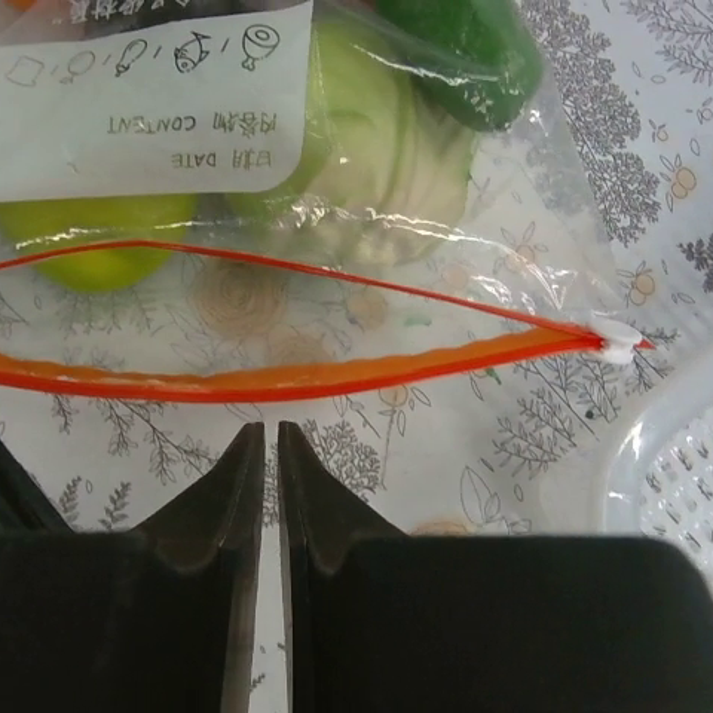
Would a sideways shift to the camera's right take the gripper toward or away from the green fruit at (39, 226)?

away from

If the green fruit at (39, 226) slid a bit rightward in the camera's view, would the room between it and the gripper become larger or smaller?

smaller

